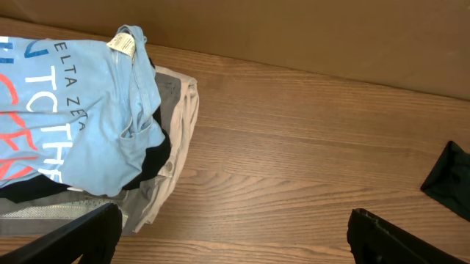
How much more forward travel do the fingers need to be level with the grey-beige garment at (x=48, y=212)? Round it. Approximately 0.19 m.
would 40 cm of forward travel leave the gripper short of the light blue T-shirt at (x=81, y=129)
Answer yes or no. No.
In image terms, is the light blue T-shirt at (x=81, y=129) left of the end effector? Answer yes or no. Yes.
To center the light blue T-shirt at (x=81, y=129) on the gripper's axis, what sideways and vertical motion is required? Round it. Go 0.20 m to the left and 0.06 m down.
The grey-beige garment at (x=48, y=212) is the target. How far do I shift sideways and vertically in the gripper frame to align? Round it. To line the gripper up with the grey-beige garment at (x=48, y=212) in its own frame, it should move 0.28 m to the left and 0.19 m down.
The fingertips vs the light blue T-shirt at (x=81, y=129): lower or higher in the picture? The fingertips are lower in the picture.
